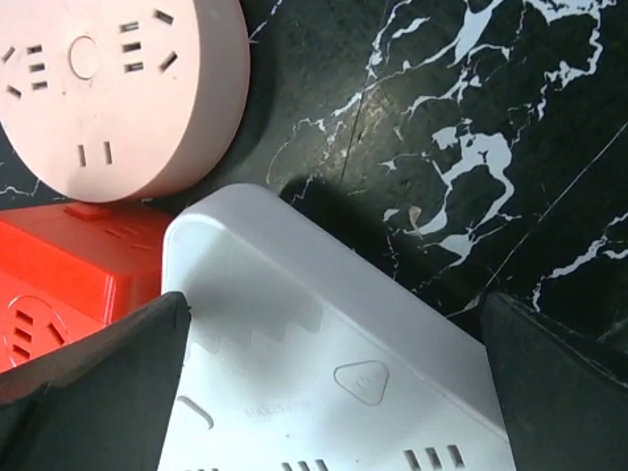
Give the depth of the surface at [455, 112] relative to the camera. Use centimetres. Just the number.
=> 15.7
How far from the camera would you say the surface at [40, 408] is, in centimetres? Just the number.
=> 7.7
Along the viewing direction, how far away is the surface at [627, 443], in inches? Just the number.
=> 2.9
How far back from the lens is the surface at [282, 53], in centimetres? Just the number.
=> 17.9
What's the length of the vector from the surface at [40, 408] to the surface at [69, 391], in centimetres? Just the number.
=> 0.8
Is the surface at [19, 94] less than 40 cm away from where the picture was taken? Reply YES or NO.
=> YES
